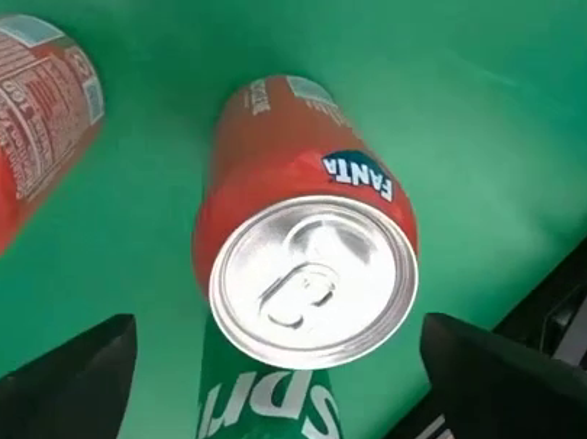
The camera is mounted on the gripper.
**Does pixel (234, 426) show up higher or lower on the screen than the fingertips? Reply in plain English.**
In the shot, pixel (234, 426) appears lower than the fingertips.

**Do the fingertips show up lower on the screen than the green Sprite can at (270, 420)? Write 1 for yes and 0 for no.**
0.

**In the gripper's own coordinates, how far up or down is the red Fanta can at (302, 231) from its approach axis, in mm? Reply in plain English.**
In gripper coordinates, the vertical correction needed to align with the red Fanta can at (302, 231) is 22 mm up.

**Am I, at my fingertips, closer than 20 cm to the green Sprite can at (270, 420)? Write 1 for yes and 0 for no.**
1

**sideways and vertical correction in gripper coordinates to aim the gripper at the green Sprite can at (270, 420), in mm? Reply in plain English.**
The alignment correction needed for the green Sprite can at (270, 420) in the tool frame is 1 mm to the left and 69 mm down.

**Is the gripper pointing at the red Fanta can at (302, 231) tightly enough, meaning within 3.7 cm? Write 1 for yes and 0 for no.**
1

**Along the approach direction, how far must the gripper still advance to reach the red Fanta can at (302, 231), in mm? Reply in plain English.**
Along the gripper's pointing direction, the red Fanta can at (302, 231) lies ahead of the fingertips by 12 mm.

